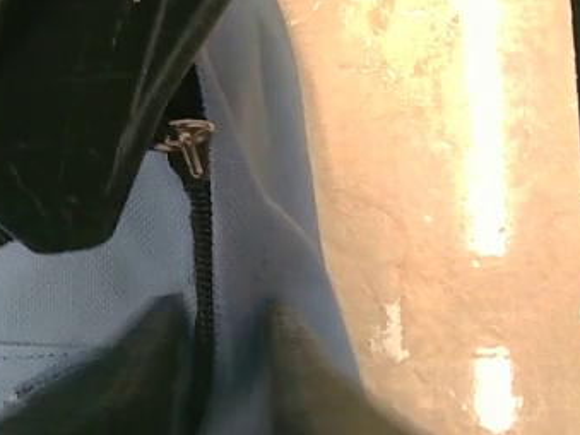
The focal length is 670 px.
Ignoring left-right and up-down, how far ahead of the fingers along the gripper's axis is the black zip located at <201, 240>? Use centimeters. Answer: ~1.0 centimeters
